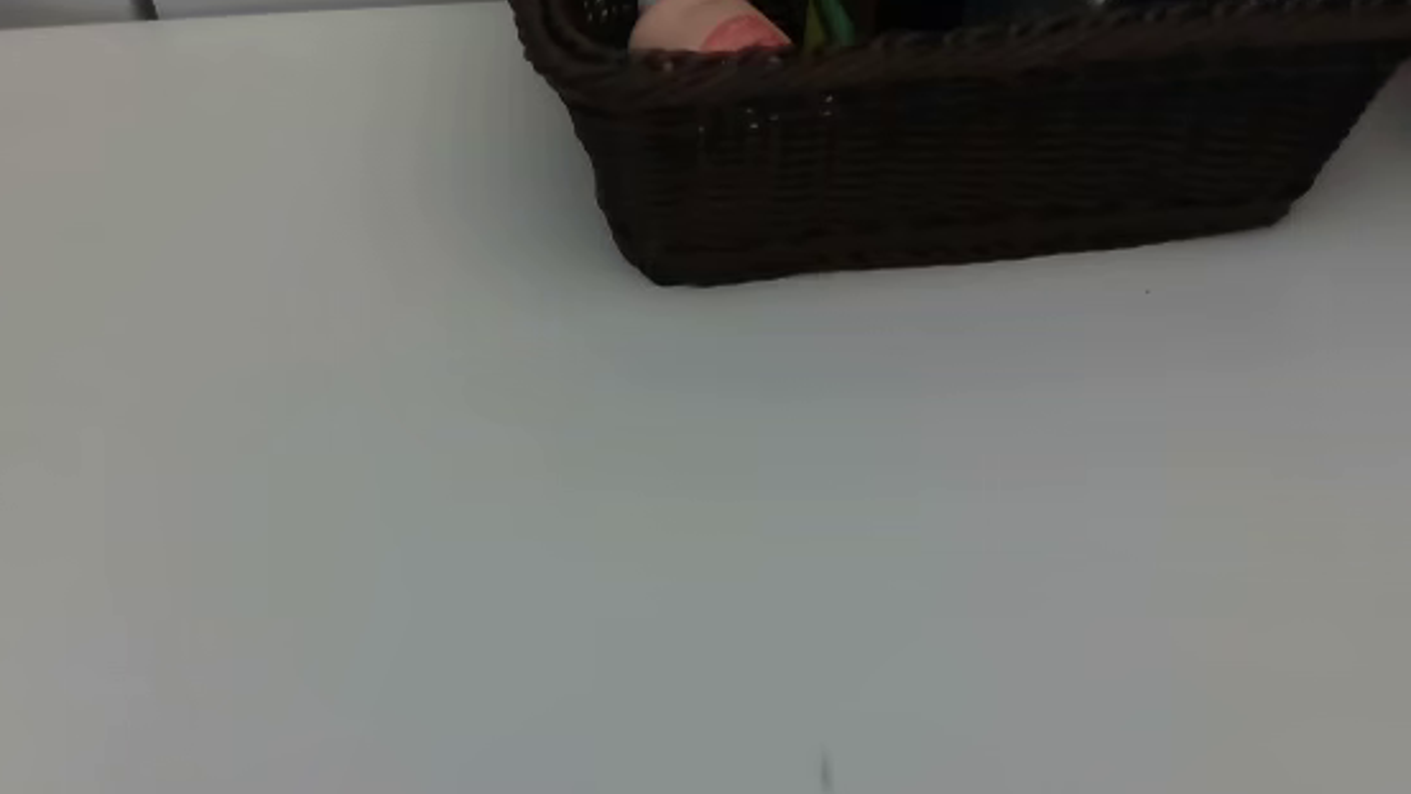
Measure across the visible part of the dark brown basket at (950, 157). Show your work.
Physical size ≈ 23.8 cm
Opposite edges: (575, 125), (1353, 125)
Apparent size = 1353 − 575 = 778 px
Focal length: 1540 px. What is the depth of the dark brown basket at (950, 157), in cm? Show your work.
Distance = focal length × physical size / apparent size = 1540 × 23.8 / 778 = 47.1 cm
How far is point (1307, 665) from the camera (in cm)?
42.7
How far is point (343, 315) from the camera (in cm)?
51.6
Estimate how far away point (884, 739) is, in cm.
41.2
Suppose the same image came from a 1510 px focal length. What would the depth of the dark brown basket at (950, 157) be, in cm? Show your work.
Distance = focal length × physical size / apparent size = 1510 × 23.8 / 778 = 46.2 cm
